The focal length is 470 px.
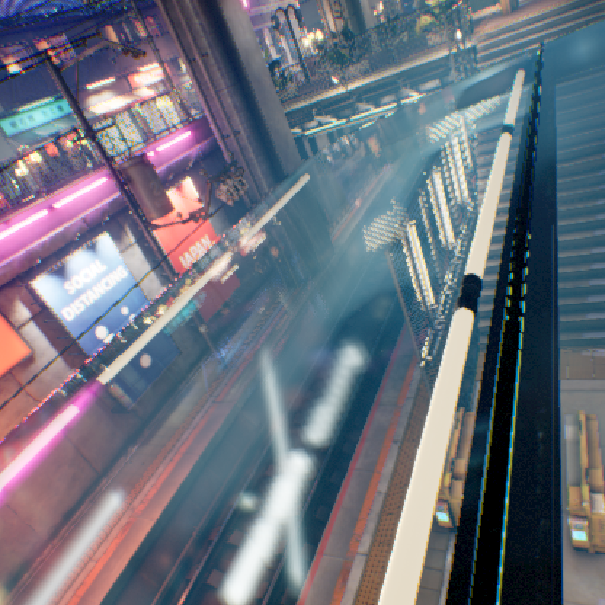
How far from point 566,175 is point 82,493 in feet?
51.3

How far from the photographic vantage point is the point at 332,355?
53.7 ft

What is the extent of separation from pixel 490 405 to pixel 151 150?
672 inches

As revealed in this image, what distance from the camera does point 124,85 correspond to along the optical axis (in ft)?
95.6

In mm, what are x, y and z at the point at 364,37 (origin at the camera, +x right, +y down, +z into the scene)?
(2221, -9435, 17158)

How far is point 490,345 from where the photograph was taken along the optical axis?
1.51 metres

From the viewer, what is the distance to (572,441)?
24.9 ft

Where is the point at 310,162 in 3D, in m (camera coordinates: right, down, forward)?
(0.12, -2.04, 6.96)

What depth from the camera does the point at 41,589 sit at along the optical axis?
10578mm

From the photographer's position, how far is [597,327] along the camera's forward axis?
10833 millimetres

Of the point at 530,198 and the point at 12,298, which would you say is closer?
the point at 530,198

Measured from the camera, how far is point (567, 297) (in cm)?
1134

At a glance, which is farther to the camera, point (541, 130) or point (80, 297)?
point (80, 297)

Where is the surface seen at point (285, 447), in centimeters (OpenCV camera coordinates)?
(-48, 423, 1331)

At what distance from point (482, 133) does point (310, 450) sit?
1064cm

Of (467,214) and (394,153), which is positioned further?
(394,153)

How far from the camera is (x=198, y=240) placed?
16500mm

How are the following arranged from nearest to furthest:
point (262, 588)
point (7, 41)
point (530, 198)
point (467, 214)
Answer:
point (530, 198)
point (262, 588)
point (467, 214)
point (7, 41)

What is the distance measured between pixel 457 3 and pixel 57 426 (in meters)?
17.9

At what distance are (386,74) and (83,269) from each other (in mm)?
12665

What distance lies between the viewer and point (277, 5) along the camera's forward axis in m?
45.1

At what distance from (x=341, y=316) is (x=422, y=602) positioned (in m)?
11.5

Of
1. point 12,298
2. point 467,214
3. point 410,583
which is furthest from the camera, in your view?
point 467,214
